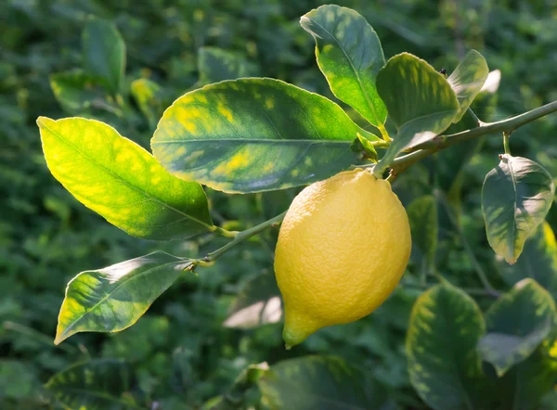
**Roughly how far is the green leaf near [253, 135] from the lemon near [340, 252] in the actual scene (centimeters)? Answer in JSON.**
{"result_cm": 6.7}

**the lemon near [340, 252] further than 70 cm from cam
Answer in JSON.**
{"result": false}

**How far from the camera would you say the green leaf near [253, 135] is (centimeters)? Answer in JSON.**
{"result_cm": 48.6}

**how far between the leaf midrib near [123, 179] and the branch near [471, 134]
(Unit: centimeters) Answer in JSON.**
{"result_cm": 16.6}

